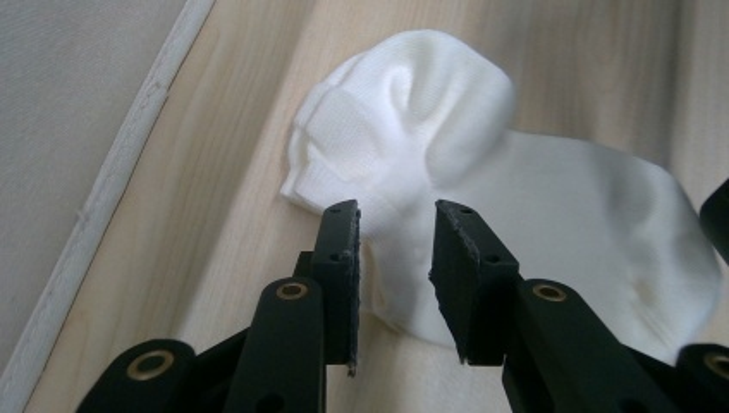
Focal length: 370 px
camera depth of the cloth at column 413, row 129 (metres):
0.13
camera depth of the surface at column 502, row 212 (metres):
0.14
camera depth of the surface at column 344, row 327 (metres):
0.08
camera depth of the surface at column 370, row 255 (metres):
0.12
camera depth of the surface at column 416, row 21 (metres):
0.16
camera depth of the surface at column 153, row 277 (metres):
0.13
